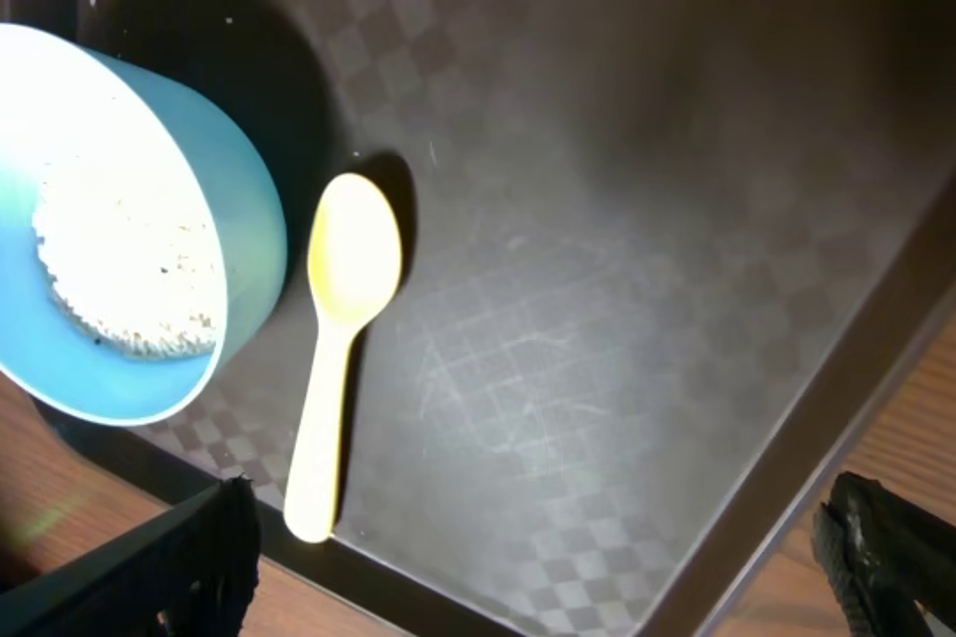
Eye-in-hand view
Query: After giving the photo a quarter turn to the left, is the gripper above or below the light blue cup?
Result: above
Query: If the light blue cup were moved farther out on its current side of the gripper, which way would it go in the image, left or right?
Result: left
